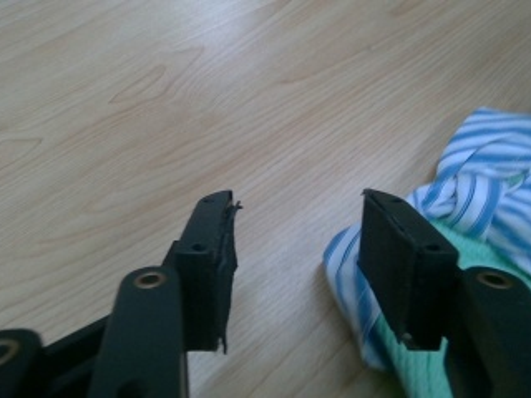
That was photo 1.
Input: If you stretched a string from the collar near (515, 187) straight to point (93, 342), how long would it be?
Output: 15.9 cm.
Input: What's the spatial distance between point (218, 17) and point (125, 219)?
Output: 13.8 cm.
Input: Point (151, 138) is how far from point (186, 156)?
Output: 2.1 cm.
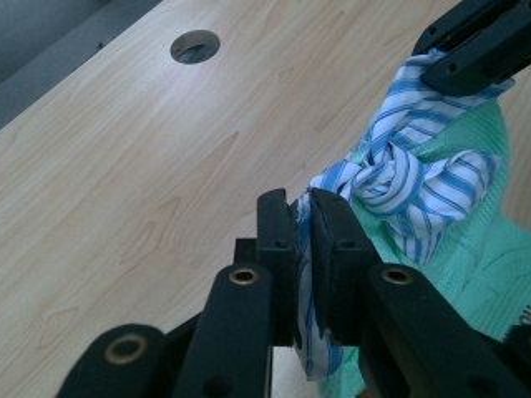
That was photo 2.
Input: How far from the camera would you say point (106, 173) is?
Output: 28.3 cm.
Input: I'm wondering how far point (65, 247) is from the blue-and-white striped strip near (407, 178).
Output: 23.9 cm.
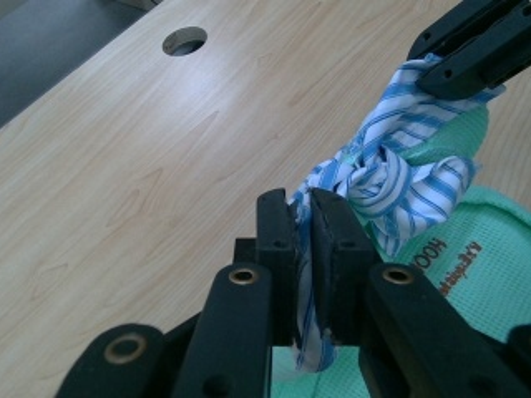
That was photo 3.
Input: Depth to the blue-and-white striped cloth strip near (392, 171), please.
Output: 11.3 cm.
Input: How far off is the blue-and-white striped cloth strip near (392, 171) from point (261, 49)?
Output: 27.7 cm.
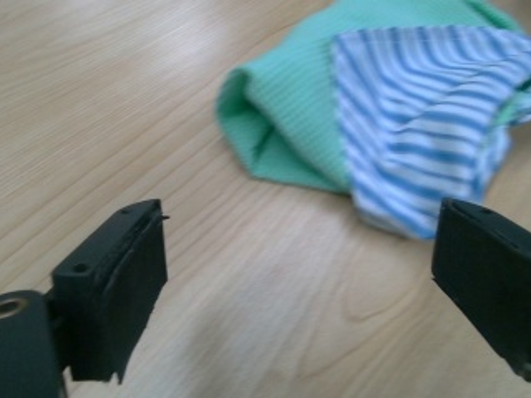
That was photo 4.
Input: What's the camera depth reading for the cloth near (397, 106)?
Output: 17.0 cm.
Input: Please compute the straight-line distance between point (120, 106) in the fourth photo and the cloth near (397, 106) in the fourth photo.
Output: 14.3 cm.
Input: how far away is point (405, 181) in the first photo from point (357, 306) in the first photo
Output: 8.0 cm.
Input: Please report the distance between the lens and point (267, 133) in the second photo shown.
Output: 28.7 cm.
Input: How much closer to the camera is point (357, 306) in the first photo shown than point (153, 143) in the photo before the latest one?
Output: 19.6 cm.
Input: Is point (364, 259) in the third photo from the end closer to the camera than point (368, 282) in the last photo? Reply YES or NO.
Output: YES.
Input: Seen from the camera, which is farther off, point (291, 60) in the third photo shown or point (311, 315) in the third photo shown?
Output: Point (291, 60) in the third photo shown.
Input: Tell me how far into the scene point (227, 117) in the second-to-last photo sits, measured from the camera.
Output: 30.8 cm.
